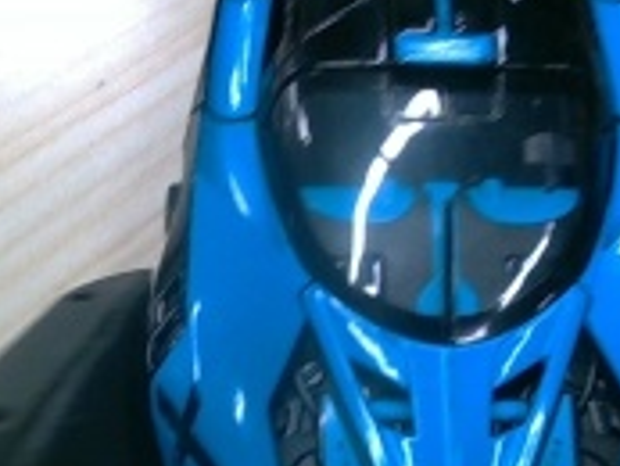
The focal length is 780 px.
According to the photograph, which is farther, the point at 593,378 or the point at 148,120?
the point at 148,120

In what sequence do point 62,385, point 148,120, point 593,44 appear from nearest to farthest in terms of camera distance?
point 62,385 < point 593,44 < point 148,120

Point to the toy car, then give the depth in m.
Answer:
(439,284), 0.079 m

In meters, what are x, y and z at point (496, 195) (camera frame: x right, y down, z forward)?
(0.020, -0.004, 0.083)

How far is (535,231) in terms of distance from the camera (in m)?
0.08

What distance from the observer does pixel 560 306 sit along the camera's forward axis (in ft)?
0.26

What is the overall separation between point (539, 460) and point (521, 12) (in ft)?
0.16

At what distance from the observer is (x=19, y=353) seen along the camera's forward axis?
7.6 centimetres

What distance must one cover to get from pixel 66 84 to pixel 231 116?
2.29 inches

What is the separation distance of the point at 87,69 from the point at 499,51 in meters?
0.08

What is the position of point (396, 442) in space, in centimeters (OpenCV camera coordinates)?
(0.8, 2.0, 7.3)

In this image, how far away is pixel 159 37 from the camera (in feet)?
0.47

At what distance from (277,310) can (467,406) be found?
0.02 meters

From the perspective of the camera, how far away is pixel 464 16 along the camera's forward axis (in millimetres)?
86

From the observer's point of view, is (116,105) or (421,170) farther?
(116,105)

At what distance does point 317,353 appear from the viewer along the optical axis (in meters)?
0.08

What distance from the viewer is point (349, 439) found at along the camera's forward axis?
0.243ft

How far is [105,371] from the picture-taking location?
0.08m
